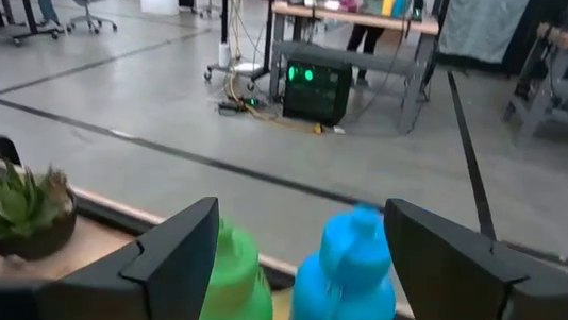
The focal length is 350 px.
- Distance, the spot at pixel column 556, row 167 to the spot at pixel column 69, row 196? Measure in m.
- I'd say 3.25 m.
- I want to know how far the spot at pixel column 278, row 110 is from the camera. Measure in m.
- Depth: 3.04 m.
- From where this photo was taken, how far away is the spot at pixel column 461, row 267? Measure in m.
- 0.07 m or so.
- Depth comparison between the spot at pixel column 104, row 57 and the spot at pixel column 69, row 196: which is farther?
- The spot at pixel column 104, row 57 is further.
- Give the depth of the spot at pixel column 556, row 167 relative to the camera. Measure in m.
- The camera is 2.69 m from the spot at pixel column 556, row 167.
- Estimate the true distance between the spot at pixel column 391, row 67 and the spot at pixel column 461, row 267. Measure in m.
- 2.92 m
